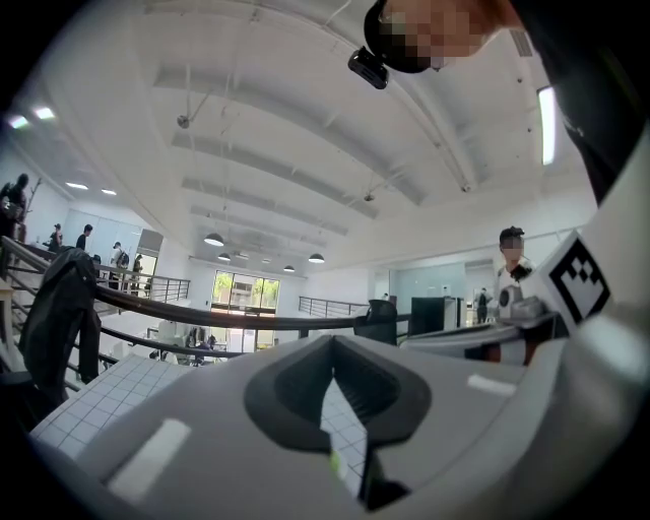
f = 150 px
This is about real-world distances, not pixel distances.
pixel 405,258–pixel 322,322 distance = 3.29 m
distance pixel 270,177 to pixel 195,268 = 4.96 m
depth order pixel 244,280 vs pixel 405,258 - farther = Pixel 244,280
